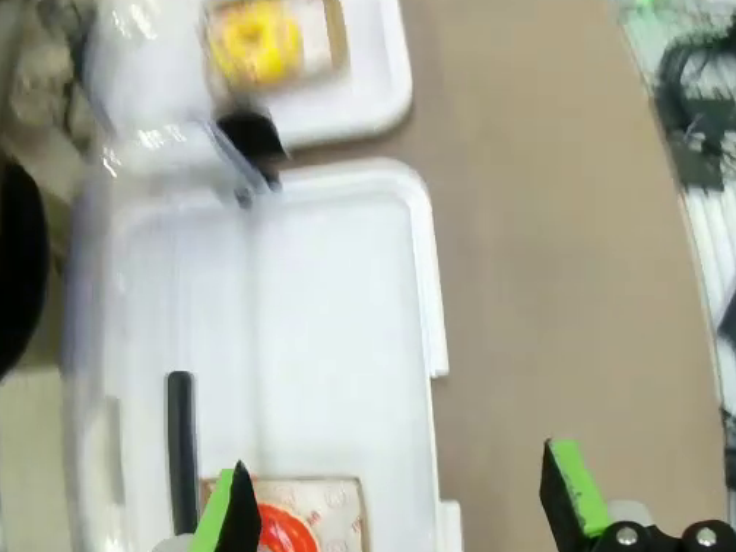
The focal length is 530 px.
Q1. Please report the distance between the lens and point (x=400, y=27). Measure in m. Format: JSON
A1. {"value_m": 0.477}

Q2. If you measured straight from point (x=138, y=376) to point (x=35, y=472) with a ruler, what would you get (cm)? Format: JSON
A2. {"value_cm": 132.4}

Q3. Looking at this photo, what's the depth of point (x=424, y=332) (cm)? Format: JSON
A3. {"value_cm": 41.6}

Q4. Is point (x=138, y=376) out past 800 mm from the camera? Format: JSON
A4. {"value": false}

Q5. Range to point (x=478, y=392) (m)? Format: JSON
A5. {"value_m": 0.421}

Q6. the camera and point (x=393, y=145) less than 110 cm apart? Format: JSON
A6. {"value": true}

